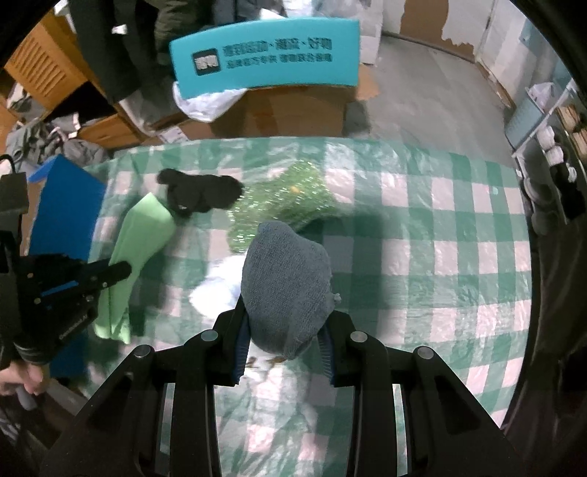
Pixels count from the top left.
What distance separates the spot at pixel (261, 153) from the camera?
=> 0.23 meters
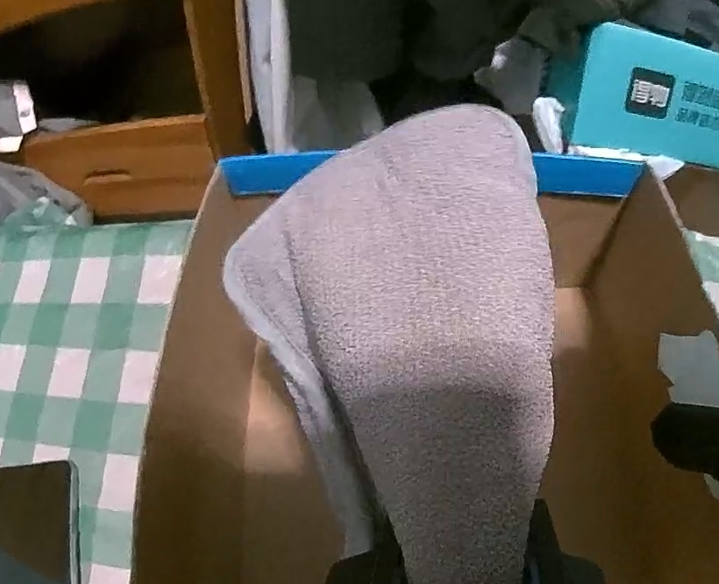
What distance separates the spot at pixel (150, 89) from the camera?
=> 0.87 meters
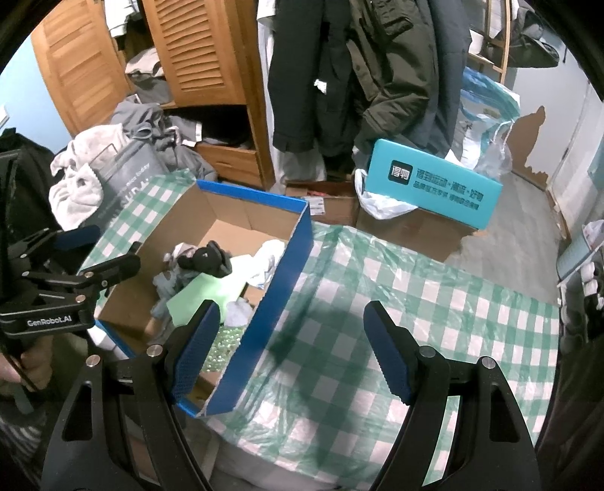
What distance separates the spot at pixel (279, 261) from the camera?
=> 0.26 meters
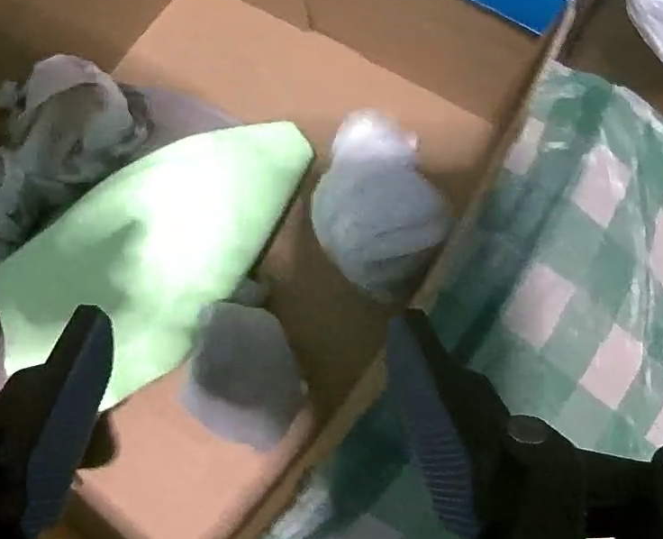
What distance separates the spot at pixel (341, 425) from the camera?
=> 0.14 meters
